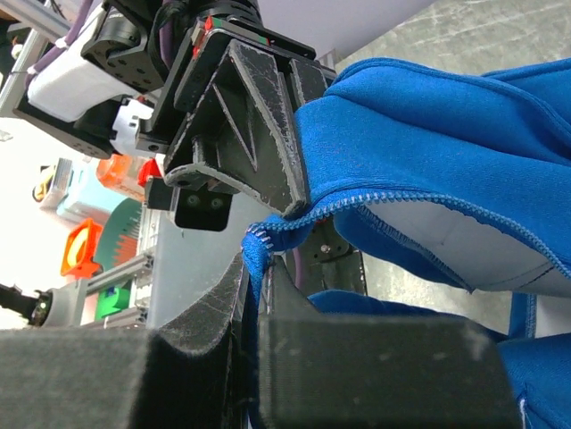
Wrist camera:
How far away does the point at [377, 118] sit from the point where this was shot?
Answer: 16.3 cm
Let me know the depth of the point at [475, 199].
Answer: 15.3 cm
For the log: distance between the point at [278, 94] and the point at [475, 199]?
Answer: 9.0 cm
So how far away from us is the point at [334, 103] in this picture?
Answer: 16.3 cm
